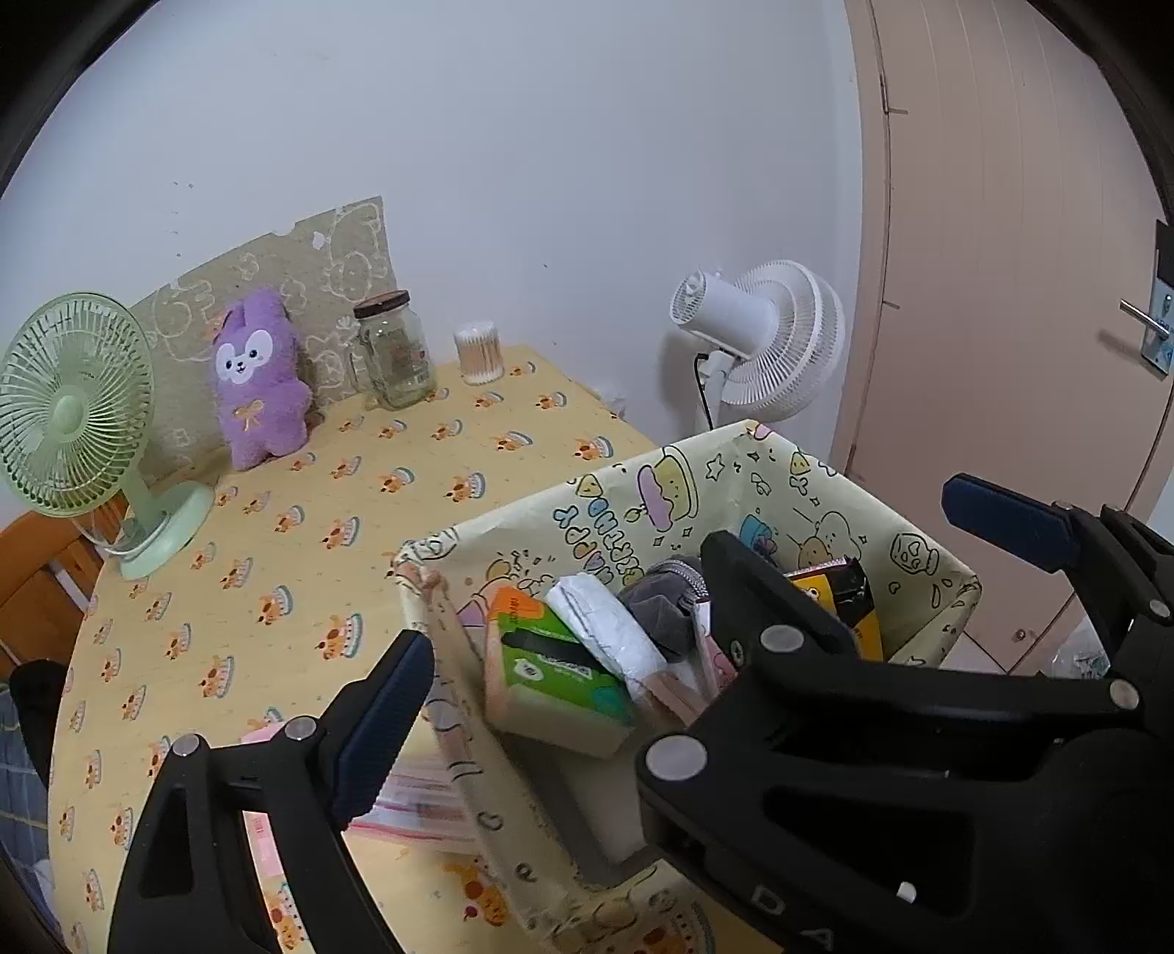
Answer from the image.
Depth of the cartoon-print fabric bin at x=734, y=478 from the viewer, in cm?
24.4 centimetres
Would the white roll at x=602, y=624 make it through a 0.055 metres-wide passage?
Yes
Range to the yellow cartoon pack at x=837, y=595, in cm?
16.0 centimetres
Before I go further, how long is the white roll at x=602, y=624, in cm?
5.5 centimetres
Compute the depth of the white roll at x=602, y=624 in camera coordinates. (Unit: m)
0.179 metres
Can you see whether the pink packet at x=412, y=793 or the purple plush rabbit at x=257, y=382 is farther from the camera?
The purple plush rabbit
